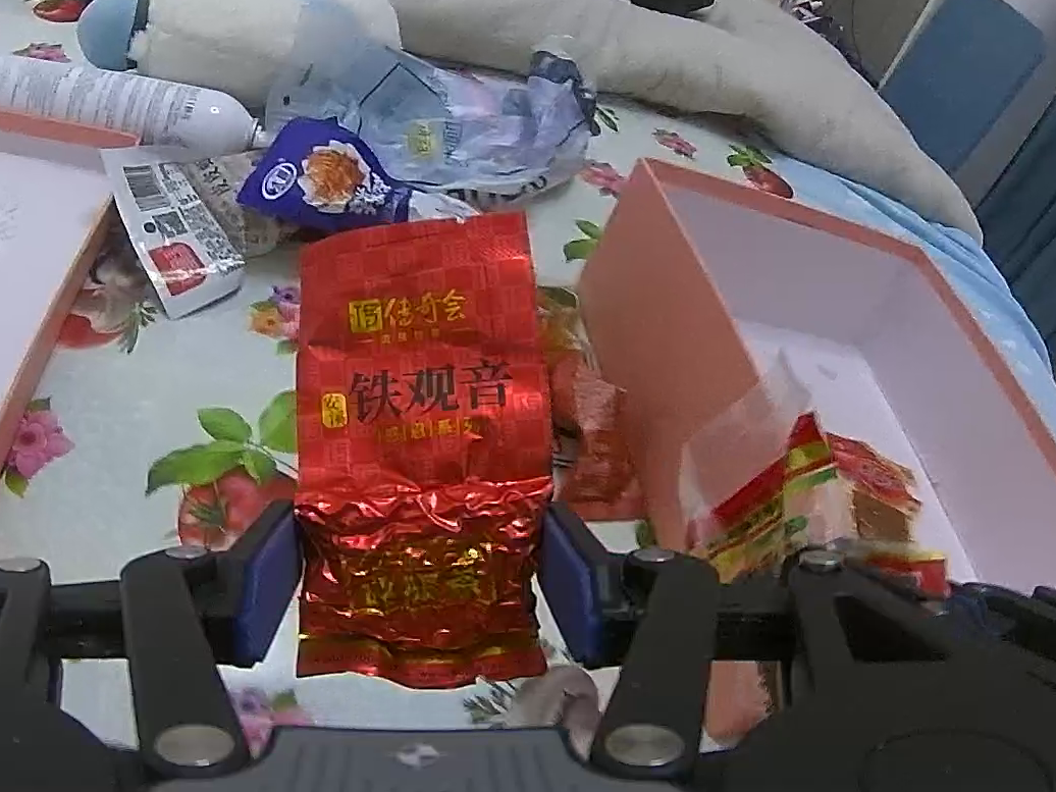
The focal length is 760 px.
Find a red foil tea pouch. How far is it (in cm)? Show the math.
Pixel: (417, 434)
Endpoints: (420, 222), (426, 687)
Apparent size = sqrt((426 - 420)^2 + (687 - 222)^2) = 465 px
Real size: about 9.9 cm
Depth = focal length * real size / apparent size = 760 * 9.9 / 465 = 16.2 cm
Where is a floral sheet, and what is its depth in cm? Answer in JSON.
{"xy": [148, 434], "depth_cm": 36.0}
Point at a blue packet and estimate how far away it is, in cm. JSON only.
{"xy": [325, 176], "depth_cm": 47.2}
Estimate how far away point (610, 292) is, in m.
0.502
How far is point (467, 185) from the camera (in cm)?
56.0
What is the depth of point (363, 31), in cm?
56.7
